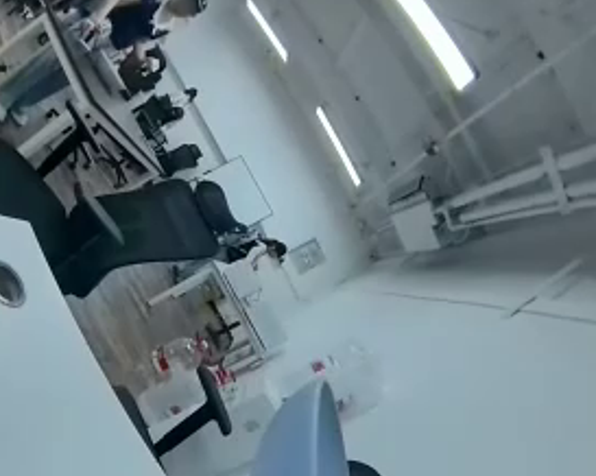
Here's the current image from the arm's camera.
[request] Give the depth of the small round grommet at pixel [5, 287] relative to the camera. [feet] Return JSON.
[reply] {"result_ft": 1.0}
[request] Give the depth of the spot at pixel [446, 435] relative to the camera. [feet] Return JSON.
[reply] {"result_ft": 3.0}
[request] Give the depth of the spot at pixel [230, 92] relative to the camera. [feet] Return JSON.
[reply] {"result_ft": 18.6}
